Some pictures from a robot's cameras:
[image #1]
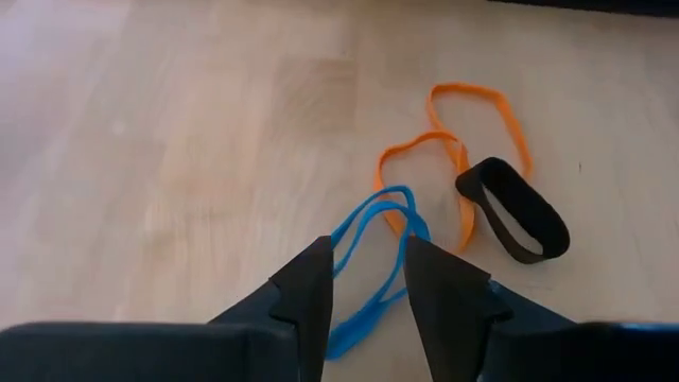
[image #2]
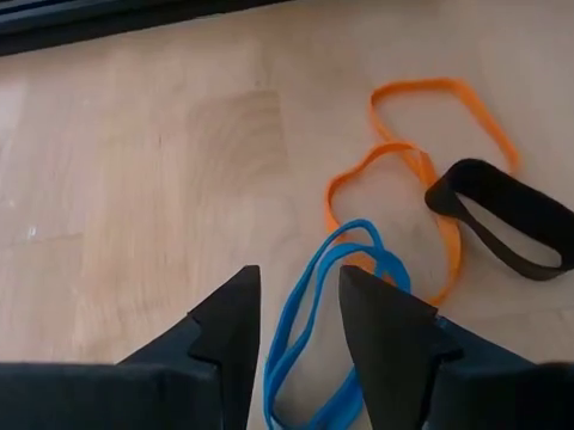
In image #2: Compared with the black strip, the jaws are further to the left in the image.
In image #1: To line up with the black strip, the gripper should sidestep right.
